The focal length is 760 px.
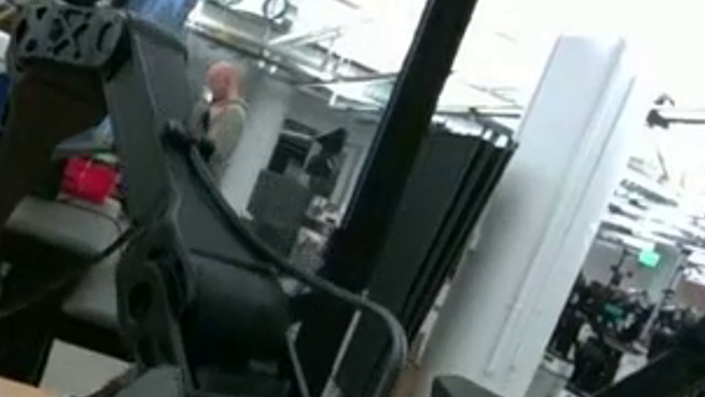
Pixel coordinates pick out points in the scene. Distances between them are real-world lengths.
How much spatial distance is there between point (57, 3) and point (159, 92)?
4.40 inches

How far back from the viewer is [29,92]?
489mm

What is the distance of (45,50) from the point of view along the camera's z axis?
0.455 meters

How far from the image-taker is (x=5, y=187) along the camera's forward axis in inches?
21.12

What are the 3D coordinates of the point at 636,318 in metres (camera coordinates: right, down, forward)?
(1.834, 0.802, 5.190)

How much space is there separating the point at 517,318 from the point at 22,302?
314.9 centimetres

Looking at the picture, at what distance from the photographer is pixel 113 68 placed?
1.394ft

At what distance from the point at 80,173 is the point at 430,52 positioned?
780 millimetres

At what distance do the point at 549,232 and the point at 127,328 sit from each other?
360.5 cm

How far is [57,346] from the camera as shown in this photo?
3.145 ft

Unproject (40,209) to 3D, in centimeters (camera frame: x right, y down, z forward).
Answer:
(-45.2, 1.4, 104.9)

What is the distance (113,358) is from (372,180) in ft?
1.588

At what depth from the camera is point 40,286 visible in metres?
0.936

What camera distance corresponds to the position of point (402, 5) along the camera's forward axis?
5.126m

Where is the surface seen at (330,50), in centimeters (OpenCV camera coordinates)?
(-16.9, -97.4, 517.2)

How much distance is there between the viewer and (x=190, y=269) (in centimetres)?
31.6

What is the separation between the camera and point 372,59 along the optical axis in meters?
5.196
